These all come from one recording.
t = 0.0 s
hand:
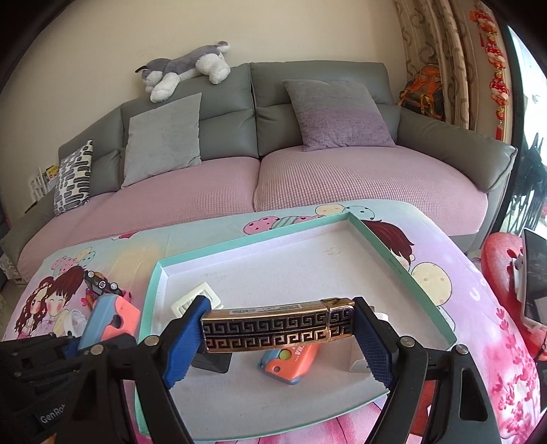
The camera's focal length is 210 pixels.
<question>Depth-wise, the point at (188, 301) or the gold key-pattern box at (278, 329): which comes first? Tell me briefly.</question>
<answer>Looks like the gold key-pattern box at (278, 329).</answer>
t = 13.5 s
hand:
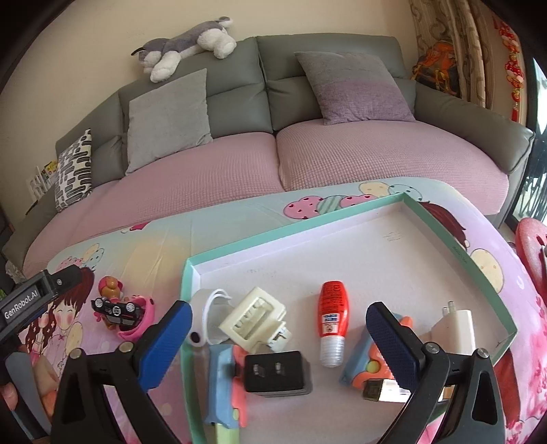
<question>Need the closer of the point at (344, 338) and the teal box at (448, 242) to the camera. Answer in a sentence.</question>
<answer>The closer one is the point at (344, 338).</answer>
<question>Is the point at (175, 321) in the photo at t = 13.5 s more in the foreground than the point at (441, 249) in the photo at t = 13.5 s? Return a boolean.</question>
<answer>True</answer>
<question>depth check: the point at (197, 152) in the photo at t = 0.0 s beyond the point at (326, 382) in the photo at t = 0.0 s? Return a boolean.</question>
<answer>True</answer>
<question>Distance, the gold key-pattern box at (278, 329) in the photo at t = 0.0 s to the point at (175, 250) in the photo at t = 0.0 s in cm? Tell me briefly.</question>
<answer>Best guess: 28.8 cm.</answer>
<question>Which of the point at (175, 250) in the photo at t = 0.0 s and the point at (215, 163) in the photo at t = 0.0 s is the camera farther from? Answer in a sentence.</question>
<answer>The farther one is the point at (215, 163) in the photo at t = 0.0 s.</answer>
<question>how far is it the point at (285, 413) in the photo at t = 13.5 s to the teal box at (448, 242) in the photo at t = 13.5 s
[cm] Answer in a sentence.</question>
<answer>I'd say 23.6 cm.</answer>
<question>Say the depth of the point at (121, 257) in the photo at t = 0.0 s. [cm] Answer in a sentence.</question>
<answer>It's roughly 33.2 cm from the lens.</answer>
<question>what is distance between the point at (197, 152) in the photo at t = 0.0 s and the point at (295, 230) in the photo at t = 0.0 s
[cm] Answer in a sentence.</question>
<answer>It comes to 69.3 cm.</answer>
